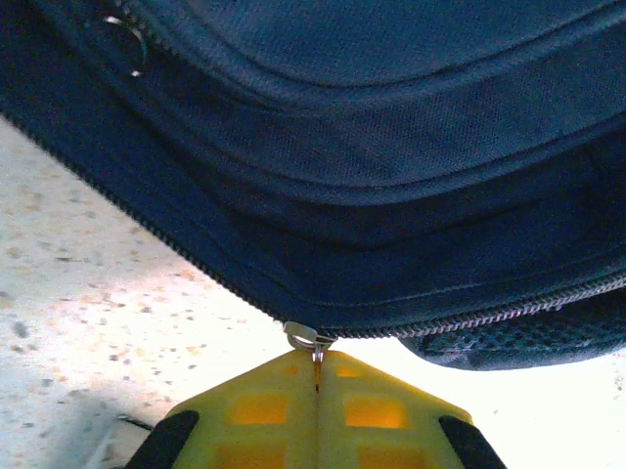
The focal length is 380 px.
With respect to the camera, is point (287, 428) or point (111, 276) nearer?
point (287, 428)

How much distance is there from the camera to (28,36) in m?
0.093

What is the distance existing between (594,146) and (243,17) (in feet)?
0.369

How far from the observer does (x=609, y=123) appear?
4.67 inches

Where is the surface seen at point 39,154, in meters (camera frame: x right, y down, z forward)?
(-0.084, -0.024, 0.116)

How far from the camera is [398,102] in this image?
11.4cm

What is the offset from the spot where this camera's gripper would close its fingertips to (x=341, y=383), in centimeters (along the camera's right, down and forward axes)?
(0.4, -0.5, -1.9)

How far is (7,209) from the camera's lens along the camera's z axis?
11.6 cm

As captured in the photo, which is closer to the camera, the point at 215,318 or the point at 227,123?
the point at 227,123

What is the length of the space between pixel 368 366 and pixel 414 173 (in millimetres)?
65

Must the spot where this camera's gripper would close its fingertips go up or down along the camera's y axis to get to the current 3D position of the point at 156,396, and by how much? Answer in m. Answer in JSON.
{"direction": "down", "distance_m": 0.024}

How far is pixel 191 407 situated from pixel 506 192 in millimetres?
106

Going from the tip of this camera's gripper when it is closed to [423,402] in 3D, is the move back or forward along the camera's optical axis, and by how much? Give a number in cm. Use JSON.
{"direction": "back", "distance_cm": 2.6}

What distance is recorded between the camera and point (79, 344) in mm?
127

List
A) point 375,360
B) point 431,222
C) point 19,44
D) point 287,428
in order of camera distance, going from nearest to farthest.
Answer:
1. point 287,428
2. point 19,44
3. point 431,222
4. point 375,360

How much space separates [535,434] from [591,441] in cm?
3.7

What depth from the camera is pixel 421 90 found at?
113 mm

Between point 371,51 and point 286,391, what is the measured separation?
0.094m

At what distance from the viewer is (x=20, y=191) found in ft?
0.380

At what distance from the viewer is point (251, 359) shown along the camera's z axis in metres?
0.143

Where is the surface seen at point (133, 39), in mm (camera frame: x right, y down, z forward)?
(-48, -53, 102)

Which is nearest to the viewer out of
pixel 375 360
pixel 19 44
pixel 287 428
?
pixel 287 428

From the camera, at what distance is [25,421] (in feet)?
0.414

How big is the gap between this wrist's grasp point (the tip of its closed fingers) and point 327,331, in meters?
0.013

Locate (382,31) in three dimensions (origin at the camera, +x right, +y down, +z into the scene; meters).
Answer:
(0.020, -0.058, 0.109)

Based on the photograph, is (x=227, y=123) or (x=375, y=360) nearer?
(x=227, y=123)
